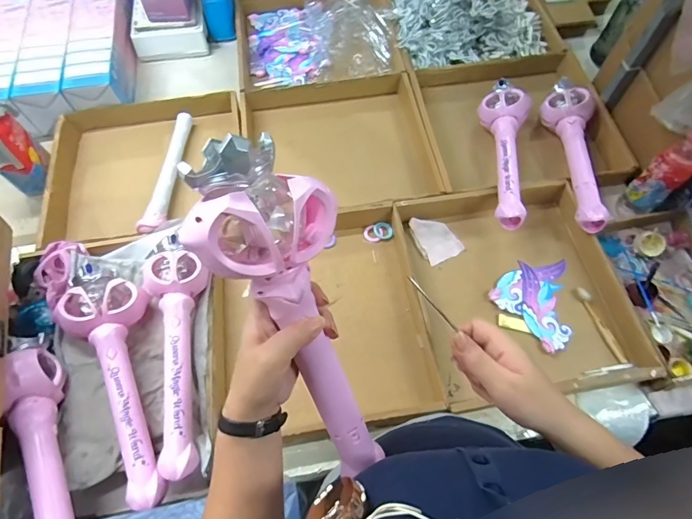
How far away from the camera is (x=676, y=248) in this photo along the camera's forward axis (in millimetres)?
777

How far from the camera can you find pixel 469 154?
0.858 meters

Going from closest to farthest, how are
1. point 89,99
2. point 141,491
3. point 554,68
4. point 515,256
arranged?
point 141,491 → point 515,256 → point 89,99 → point 554,68

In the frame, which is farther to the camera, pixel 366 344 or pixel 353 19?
pixel 353 19

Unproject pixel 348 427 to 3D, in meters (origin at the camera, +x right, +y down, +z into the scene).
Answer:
(0.002, 0.164, 0.393)

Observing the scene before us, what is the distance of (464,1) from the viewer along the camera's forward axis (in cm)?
90.5

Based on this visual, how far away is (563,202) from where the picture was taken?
80.9cm

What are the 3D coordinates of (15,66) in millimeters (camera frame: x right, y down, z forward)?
(-697, -407, 852)

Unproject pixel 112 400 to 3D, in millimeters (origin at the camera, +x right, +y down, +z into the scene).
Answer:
(-325, 196, 563)

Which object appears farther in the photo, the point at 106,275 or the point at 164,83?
the point at 164,83

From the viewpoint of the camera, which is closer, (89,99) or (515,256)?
(515,256)

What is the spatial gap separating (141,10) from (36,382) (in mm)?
885

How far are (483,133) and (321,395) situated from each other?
0.712 m

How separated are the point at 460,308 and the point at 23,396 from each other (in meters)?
0.673

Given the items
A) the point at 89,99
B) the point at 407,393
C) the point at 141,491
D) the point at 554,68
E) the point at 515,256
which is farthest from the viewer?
the point at 554,68

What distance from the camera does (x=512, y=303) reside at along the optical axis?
725 mm

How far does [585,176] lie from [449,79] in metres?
0.376

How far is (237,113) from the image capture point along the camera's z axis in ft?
2.863

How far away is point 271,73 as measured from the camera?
3.187 feet

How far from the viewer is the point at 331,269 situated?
76.3 centimetres

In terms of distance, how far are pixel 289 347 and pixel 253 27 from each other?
3.341 feet

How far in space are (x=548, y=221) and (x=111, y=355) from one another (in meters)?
0.820

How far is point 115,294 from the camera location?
25.31 inches
